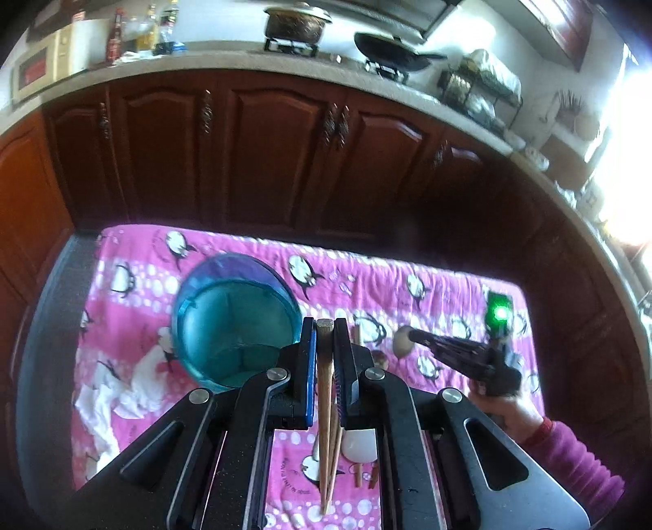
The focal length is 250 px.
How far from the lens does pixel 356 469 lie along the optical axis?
0.24 metres

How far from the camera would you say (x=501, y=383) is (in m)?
0.21

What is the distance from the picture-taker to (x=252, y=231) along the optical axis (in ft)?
3.44

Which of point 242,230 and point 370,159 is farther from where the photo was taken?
point 242,230

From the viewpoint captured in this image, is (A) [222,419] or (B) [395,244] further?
(B) [395,244]

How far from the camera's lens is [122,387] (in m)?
0.20

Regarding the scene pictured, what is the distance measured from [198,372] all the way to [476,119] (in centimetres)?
154.3

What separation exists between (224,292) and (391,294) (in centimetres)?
26.0

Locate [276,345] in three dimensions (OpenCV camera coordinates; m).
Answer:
(-0.045, 0.077, 0.234)

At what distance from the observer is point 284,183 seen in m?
0.88

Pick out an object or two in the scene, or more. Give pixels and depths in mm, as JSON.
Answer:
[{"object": "crumpled white tissue", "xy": [122, 391], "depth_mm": 199}, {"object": "white spoon", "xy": [361, 444], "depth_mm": 254}, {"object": "blue cup", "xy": [232, 322], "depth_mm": 248}, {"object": "pink penguin cloth", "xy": [408, 269], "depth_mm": 408}]

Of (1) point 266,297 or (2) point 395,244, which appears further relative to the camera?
(2) point 395,244

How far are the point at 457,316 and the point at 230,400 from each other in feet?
1.49

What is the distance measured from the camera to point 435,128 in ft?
2.46

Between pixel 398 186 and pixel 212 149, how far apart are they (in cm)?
71.7

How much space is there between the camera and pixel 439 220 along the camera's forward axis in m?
1.12

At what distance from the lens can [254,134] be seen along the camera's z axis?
2.334 ft

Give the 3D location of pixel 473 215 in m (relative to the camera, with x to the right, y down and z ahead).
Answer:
(0.752, -0.255, 1.073)
